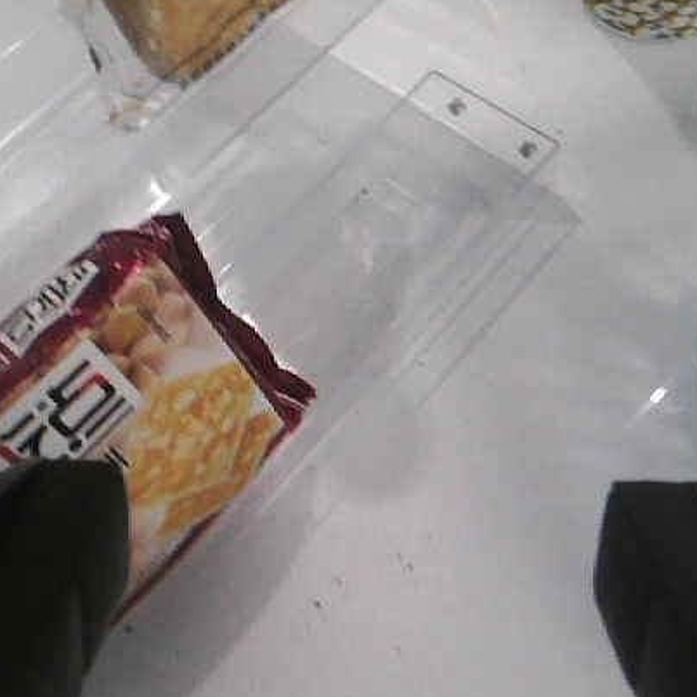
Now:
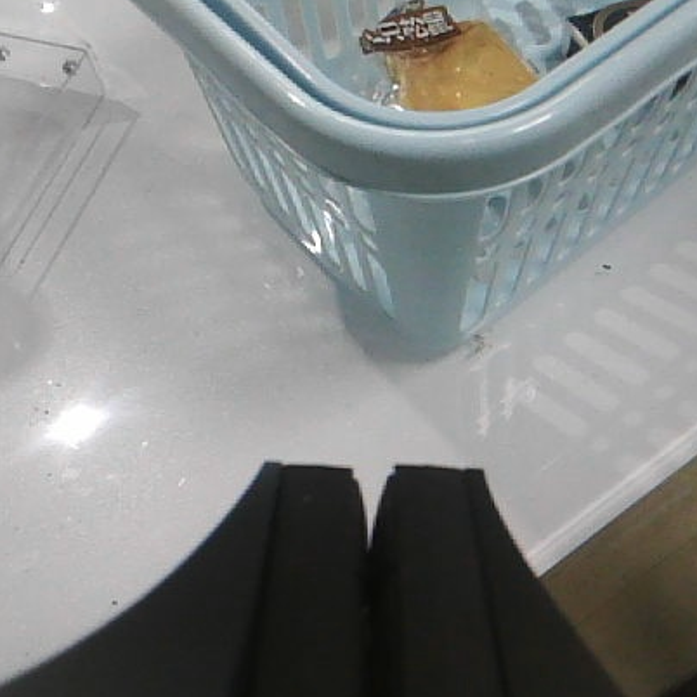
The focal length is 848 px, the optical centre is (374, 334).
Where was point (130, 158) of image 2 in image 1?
[561, 276]
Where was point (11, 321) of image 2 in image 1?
[392, 431]
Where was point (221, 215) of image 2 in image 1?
[651, 387]
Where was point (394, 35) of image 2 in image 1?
out of view
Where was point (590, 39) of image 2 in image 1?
out of view
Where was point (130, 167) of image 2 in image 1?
[559, 287]
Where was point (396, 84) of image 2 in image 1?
out of view
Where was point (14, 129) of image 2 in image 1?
[442, 195]
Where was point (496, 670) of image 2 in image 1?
on the gripper
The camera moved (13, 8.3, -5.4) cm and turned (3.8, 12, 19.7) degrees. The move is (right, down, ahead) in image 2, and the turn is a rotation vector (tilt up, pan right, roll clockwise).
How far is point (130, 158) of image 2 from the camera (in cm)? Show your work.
In image 1: (561, 276)
Lens distortion: small
With the camera's turn undone = (561, 276) rotated by (-3.8, -12, -19.7) degrees = (363, 304)
Parallax in x = 363 − 130 = 233 px
Pixels from centre = 363 − 374 = -11 px
Depth = (focal length × move right − pixels from centre × move ahead) ÷ parallax = (848 × 13 − (-11) × (-5.4)) ÷ 233 = (11024 − 59.4) ÷ 233 = 10964.6 ÷ 233 = 47.1 cm
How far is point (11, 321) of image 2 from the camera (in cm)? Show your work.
In image 1: (392, 431)
Lens distortion: small
With the camera's turn undone = (392, 431) rotated by (-3.8, -12, -19.7) degrees = (258, 508)
Parallax in x = 258 − 11 = 247 px
Pixels from centre = 258 − 374 = -116 px
Depth = (focal length × move right − pixels from centre × move ahead) ÷ parallax = (848 × 13 − (-116) × (-5.4)) ÷ 247 = (11024 − 626.4) ÷ 247 = 10397.6 ÷ 247 = 42.1 cm
